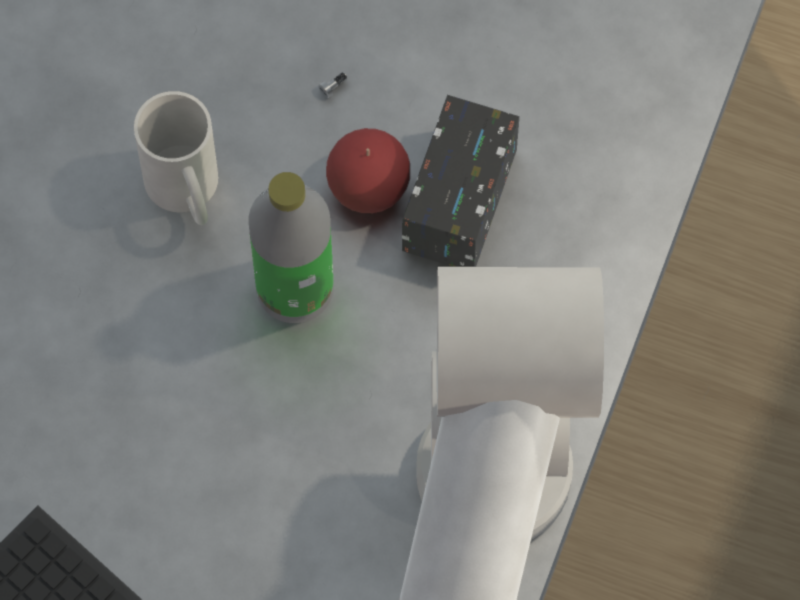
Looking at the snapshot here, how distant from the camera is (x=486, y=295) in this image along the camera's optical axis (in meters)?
2.100

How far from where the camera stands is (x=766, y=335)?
11.551 feet

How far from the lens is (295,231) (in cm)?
260.5

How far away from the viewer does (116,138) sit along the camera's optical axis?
2829mm

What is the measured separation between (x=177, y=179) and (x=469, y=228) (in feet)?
0.842

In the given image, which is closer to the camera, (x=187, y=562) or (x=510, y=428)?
(x=510, y=428)

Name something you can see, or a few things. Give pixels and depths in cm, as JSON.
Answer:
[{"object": "mug", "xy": [177, 153], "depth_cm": 281.9}, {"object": "box", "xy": [460, 183], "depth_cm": 273.2}]

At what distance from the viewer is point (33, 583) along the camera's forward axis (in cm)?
266.0

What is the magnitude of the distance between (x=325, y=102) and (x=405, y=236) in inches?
6.56

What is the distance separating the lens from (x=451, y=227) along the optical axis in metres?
2.717

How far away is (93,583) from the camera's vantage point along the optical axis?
2663mm

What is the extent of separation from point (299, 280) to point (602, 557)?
865 mm

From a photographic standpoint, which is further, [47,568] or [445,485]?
[47,568]

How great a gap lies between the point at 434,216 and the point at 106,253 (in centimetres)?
29.8

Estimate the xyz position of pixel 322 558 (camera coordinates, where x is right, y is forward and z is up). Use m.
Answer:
(-0.066, 2.686, -0.220)

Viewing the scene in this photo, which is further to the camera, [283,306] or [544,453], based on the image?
[283,306]

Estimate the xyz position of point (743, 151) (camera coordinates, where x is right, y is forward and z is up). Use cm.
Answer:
(39.2, 360.3, 16.9)

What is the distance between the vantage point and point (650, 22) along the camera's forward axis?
287.1 cm
